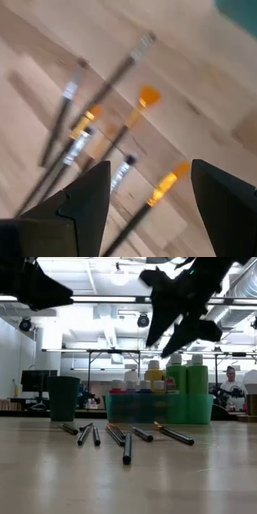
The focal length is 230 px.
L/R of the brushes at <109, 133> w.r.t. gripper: Left.
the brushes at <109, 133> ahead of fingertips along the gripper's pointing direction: 5 in.
